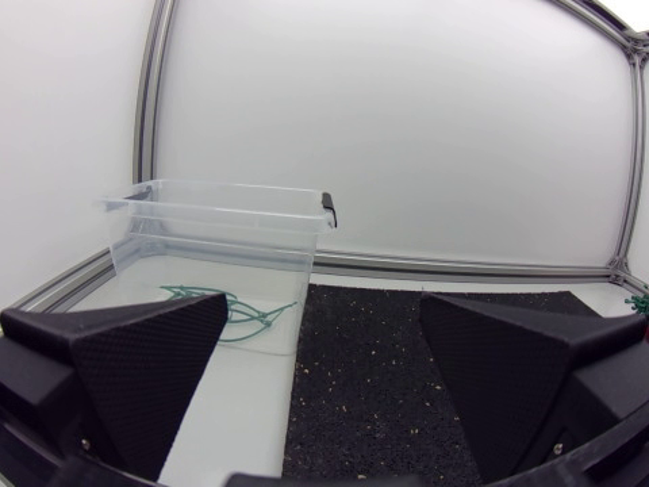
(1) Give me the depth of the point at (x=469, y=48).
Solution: 51.2 centimeters.
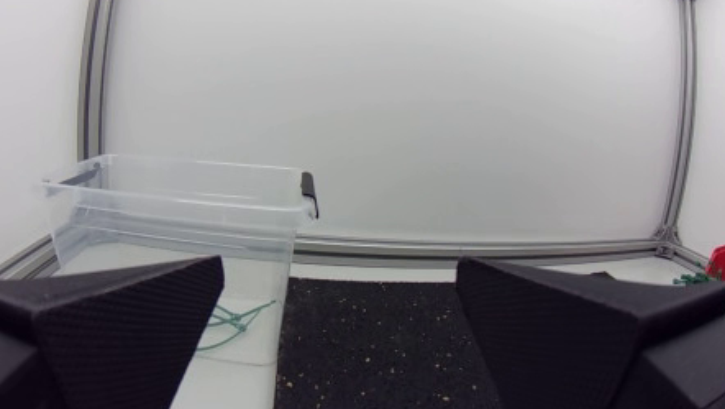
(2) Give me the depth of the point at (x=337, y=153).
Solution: 61.9 centimeters.
